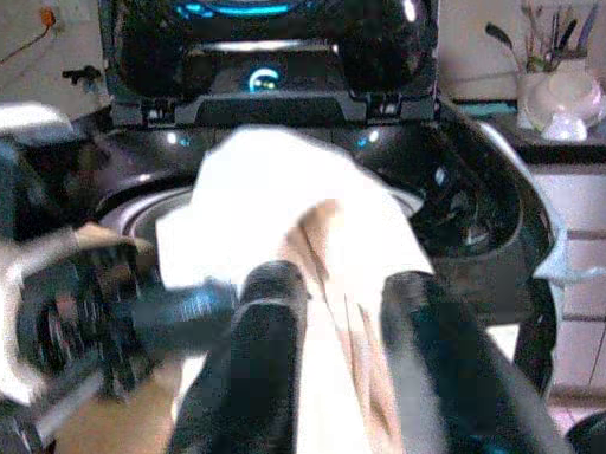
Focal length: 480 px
deeper object, pixel column 517, row 325 vs pixel column 297, row 96 ... Pixel column 297, row 96
closest to lens, pixel column 284, row 88 or pixel column 55, row 250 ... Pixel column 55, row 250
closer: pixel column 34, row 434 or pixel column 391, row 242 ... Pixel column 391, row 242
pixel column 391, row 221 z distance from camera ... 12.9 centimetres
3D distance between pixel column 284, row 88 and pixel column 517, row 325 ... 49.3 centimetres
Euclidean distance pixel column 297, row 96 to pixel column 391, row 242 ... 64.0 centimetres
